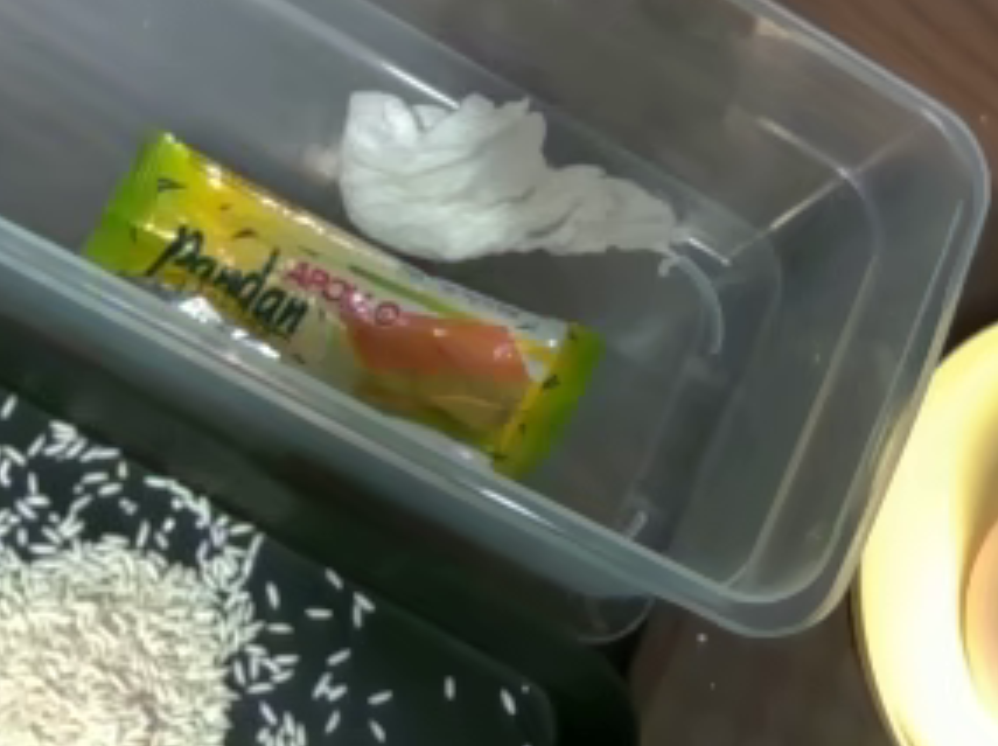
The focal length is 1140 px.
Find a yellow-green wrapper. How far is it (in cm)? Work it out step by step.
Position in the image: (435, 351)
Endpoints: (124, 186), (570, 413)
Apparent span = √((570 - 124)² + (413 - 186)²) = 500 px
Real span ≈ 13.3 cm
Depth = focal length × real span / apparent span = 1140 × 13.3 / 500 = 30.3 cm
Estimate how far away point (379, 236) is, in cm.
30.8
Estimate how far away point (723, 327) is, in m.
0.345
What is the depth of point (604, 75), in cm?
30.6
